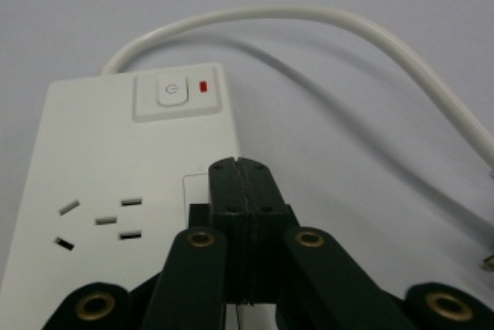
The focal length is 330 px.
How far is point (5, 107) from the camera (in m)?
0.185
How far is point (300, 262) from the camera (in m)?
0.061
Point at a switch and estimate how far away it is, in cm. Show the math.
Location: (174, 84)
Opposite edges: (158, 91), (187, 91)
Size in the image = 187 − 158 = 29 px
Real size ≈ 1.3 cm
Depth = focal length × real size / size in the image = 330 × 1.3 / 29 = 14.8 cm
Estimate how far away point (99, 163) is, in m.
0.130
